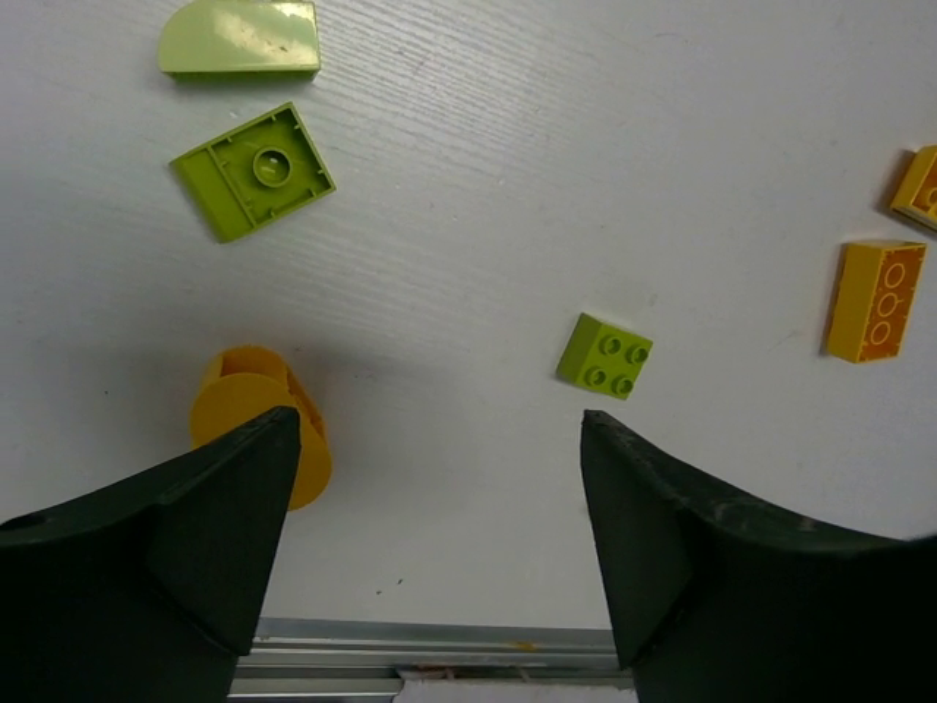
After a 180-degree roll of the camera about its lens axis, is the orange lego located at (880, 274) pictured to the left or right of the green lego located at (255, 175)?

Left.

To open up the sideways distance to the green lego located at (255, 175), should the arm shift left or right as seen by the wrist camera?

Right.

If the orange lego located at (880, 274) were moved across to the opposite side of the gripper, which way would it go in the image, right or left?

Left.

